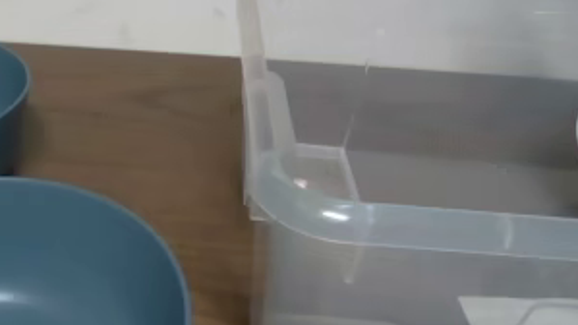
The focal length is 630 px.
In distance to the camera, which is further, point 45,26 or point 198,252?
point 45,26

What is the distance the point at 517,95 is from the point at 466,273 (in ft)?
0.951

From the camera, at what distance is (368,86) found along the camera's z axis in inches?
17.83

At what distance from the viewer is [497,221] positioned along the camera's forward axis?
0.202m

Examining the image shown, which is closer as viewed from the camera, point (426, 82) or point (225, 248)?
point (225, 248)

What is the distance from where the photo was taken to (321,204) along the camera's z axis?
19.9 centimetres

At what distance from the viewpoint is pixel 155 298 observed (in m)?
0.267

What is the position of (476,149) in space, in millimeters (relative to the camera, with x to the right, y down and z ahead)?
(134, -9, 493)

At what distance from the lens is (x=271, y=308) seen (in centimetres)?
23.2

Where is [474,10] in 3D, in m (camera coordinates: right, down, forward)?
(0.117, -0.099, 0.433)

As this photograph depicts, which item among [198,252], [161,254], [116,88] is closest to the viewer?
[161,254]

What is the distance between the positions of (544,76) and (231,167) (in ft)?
0.732

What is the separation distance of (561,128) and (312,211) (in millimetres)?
348

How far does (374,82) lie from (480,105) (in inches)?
3.12

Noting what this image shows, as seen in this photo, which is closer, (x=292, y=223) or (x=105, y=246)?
(x=292, y=223)

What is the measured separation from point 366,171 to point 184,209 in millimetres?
139

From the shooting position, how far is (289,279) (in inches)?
8.59

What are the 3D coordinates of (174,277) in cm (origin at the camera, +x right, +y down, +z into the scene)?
(-4.7, 4.7, 25.4)

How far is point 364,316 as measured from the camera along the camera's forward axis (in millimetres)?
232

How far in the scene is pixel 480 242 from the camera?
0.649ft

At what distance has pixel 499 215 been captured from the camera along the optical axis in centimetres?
20.3

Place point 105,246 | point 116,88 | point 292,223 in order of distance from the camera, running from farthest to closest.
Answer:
point 116,88 → point 105,246 → point 292,223

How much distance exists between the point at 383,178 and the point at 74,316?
0.244 metres
